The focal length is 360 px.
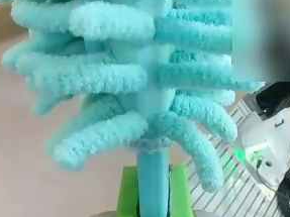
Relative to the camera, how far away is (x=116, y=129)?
0.099 m

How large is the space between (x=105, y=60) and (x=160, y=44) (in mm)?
15

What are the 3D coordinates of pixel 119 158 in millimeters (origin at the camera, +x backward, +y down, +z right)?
(-746, 104, -52)

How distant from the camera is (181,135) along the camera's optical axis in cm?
10.7

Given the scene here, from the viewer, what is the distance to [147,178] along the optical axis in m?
0.115

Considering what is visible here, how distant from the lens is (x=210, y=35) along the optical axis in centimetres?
9.3

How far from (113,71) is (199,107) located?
0.097ft

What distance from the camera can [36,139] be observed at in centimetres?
66.5

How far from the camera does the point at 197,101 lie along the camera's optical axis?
10.8cm

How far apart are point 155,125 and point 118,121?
1.1 cm

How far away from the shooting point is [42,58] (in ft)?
0.321

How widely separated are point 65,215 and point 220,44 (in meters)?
0.590

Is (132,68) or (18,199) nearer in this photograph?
(132,68)

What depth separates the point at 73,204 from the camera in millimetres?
640

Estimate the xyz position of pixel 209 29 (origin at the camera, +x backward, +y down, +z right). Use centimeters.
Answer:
(-9.3, -2.1, 1.7)

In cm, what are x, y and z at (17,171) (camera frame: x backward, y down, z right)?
(-61.0, 11.0, -22.4)

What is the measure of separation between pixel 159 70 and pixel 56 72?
0.027m

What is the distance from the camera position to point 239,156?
3.536 ft
